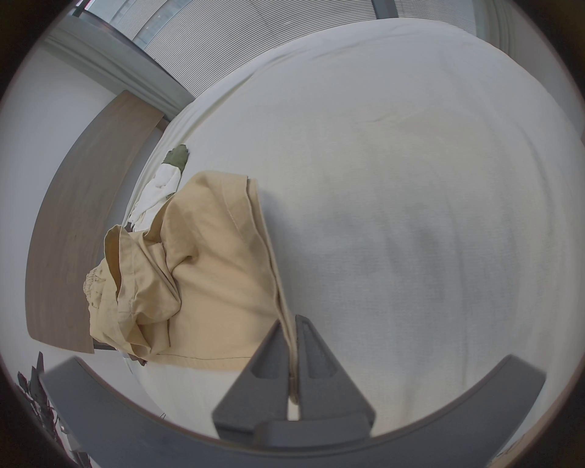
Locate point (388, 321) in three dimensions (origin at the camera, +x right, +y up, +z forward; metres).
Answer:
(0.062, -0.056, 0.085)

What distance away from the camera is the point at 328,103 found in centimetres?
16.7

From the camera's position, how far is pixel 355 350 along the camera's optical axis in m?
0.087

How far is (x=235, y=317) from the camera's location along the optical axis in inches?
5.10

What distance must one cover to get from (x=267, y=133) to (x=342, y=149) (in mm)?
118

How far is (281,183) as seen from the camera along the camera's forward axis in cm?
15.8

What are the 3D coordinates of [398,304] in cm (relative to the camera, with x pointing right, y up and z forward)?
(6.9, -4.5, 8.6)

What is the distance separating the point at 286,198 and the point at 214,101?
58.2 centimetres

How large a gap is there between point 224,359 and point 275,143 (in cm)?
25.0

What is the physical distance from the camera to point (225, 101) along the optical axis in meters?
0.351

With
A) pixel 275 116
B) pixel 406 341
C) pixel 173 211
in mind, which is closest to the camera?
pixel 406 341

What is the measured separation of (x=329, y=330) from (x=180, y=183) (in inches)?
14.31

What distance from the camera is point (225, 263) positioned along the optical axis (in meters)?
0.141

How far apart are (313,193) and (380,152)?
0.071 m

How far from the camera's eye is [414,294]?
83mm

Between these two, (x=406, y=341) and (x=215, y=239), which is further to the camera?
(x=215, y=239)

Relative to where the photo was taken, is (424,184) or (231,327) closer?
(424,184)

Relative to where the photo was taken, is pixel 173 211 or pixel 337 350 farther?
pixel 173 211

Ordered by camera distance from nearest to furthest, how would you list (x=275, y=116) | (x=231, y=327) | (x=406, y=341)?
(x=406, y=341) < (x=231, y=327) < (x=275, y=116)

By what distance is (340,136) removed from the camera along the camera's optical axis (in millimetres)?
143

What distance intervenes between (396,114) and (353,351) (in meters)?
0.218

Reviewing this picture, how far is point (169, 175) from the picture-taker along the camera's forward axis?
0.923 feet

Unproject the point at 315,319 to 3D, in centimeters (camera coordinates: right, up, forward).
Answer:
(1.7, -6.0, 10.5)
